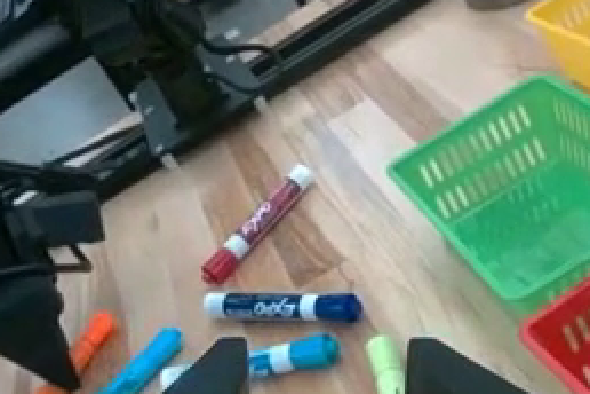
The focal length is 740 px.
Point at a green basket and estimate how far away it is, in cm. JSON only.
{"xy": [545, 182], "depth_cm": 46.4}
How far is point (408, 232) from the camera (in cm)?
49.6
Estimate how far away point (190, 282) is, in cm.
57.7
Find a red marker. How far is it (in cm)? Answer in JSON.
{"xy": [282, 200], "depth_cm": 57.9}
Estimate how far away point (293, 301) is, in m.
0.47
